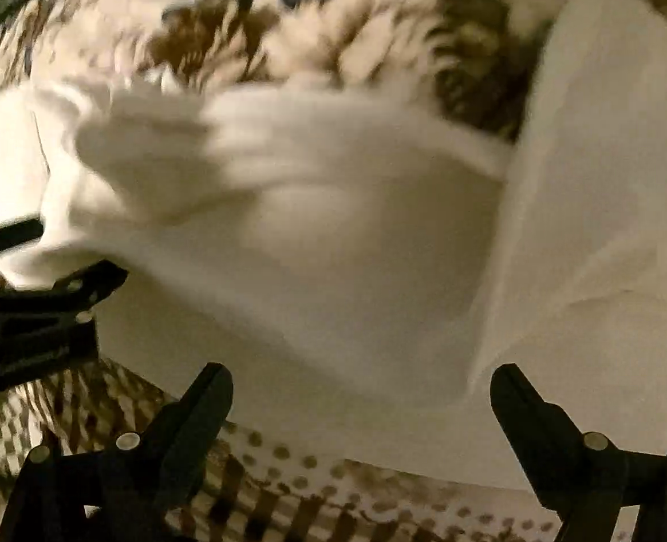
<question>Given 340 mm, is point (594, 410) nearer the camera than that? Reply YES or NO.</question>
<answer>YES</answer>
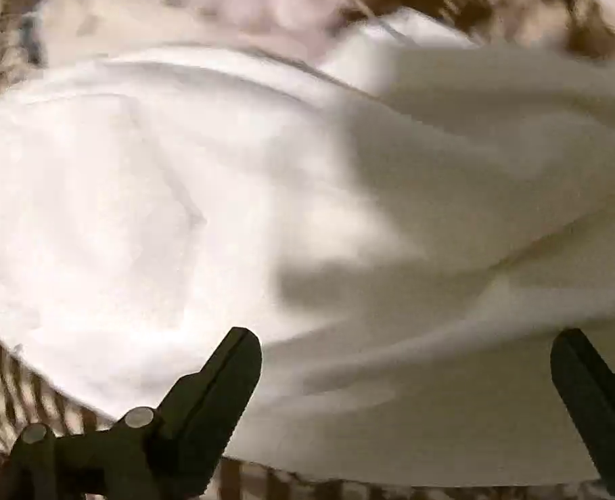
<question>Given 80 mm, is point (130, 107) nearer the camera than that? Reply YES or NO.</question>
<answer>NO</answer>
